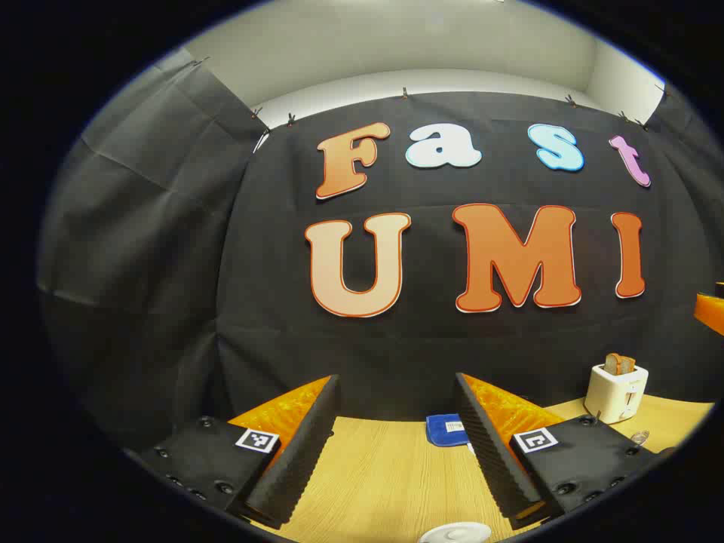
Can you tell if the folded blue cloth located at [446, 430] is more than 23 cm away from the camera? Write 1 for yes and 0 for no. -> 1
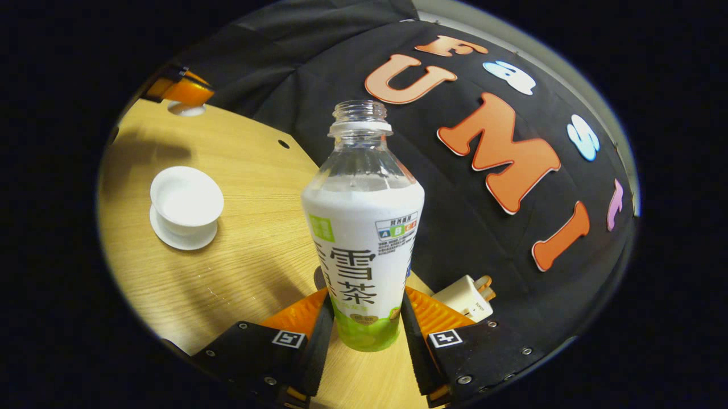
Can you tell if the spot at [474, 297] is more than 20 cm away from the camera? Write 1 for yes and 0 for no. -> 1
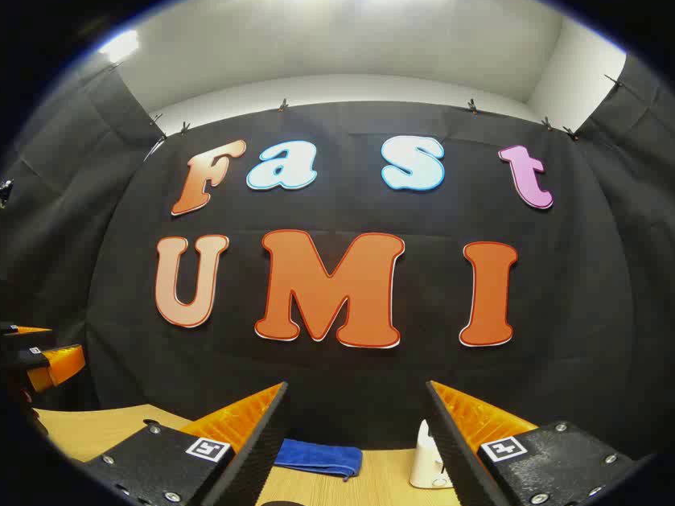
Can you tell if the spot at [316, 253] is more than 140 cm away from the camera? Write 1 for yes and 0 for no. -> 0
